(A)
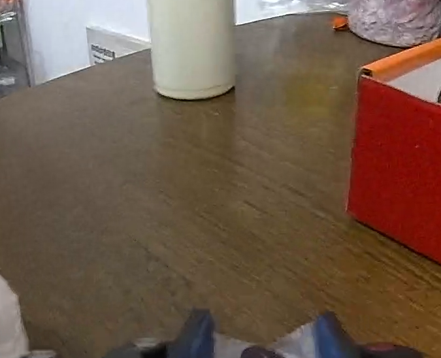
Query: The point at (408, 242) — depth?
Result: 20.2 cm
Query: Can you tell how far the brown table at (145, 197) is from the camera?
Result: 25.0 cm
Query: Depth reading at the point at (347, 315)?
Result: 17.6 cm
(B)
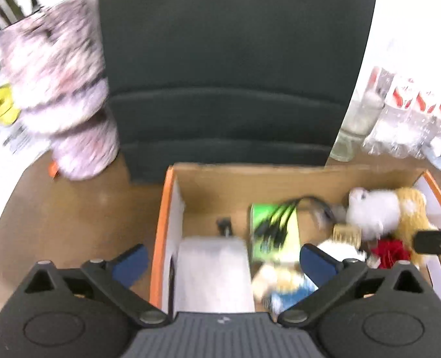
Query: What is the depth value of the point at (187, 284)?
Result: 18.4 cm
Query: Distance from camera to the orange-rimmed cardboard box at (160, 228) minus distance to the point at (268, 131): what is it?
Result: -7.8 cm
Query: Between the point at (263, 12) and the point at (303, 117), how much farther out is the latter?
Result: 7.3 cm
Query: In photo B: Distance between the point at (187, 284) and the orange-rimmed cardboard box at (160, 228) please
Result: 5.1 cm
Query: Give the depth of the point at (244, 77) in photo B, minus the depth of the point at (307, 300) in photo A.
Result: 3.4 cm
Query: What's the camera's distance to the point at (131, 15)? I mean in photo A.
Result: 103.5 cm
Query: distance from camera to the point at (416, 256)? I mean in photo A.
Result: 20.1 cm
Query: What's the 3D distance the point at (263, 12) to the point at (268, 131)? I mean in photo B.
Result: 13.0 cm
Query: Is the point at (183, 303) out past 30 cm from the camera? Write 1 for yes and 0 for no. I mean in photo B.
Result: 0
